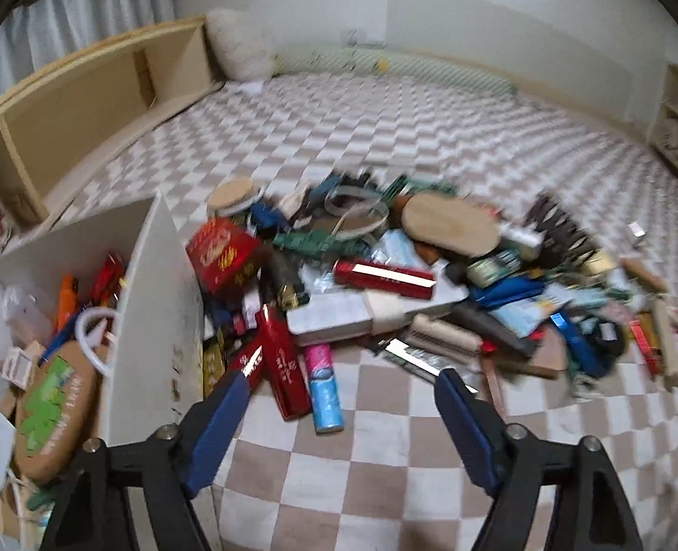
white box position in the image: (153, 304)
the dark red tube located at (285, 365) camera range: 192 mm
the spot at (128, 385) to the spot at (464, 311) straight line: 228 mm
